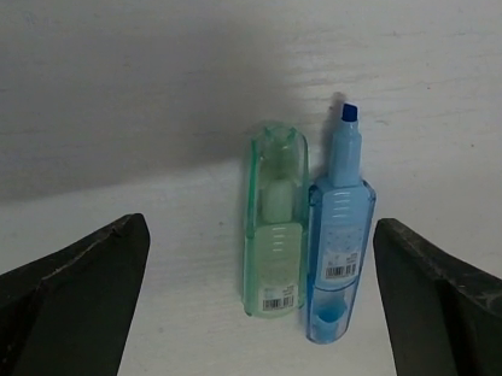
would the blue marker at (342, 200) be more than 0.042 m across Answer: no
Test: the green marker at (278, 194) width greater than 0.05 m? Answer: no
